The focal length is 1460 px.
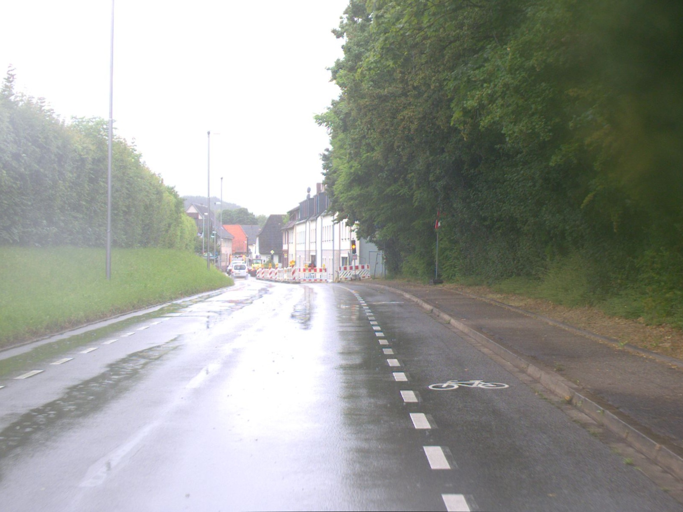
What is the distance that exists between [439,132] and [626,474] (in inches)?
1056

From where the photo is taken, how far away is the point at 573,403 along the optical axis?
13.3 metres

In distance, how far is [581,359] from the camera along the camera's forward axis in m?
17.2

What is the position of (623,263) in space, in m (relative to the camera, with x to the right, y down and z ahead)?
(4.96, 0.13, 25.68)

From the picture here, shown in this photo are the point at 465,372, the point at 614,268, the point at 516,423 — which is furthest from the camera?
the point at 614,268

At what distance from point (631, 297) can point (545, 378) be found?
383 inches

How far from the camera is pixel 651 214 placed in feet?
79.0

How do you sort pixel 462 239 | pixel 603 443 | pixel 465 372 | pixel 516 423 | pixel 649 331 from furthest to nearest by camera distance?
pixel 462 239, pixel 649 331, pixel 465 372, pixel 516 423, pixel 603 443

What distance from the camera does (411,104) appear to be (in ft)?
117

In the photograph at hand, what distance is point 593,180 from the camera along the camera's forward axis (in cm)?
2498

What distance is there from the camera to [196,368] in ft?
57.0

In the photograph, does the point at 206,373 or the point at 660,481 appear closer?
the point at 660,481

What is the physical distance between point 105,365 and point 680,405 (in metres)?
8.06

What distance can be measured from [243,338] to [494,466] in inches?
524

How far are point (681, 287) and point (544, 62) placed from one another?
4382mm

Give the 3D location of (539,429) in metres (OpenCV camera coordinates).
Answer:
(1.56, 1.35, 11.50)

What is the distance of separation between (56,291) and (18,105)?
8.93m

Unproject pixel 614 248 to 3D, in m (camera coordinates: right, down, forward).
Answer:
(4.93, -0.12, 26.32)

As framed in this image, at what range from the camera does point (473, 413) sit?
12.7 meters

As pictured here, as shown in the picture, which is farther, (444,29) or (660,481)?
(444,29)

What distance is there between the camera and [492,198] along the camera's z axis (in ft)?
120

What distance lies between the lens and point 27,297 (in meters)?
26.4

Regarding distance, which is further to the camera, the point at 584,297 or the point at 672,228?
the point at 584,297
